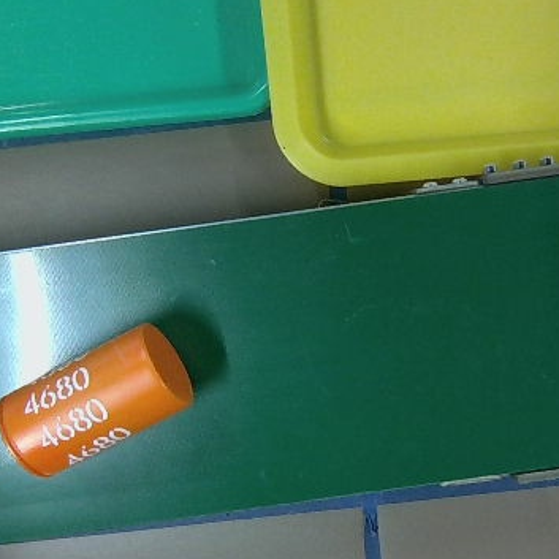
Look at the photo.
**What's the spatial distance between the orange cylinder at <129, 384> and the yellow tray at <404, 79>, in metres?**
0.230

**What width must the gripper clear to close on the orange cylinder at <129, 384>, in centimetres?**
4.5

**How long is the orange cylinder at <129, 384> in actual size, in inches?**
3.7

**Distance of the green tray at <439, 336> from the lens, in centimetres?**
37.9

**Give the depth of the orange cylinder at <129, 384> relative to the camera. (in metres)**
0.353

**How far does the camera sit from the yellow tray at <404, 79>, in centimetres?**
42.2

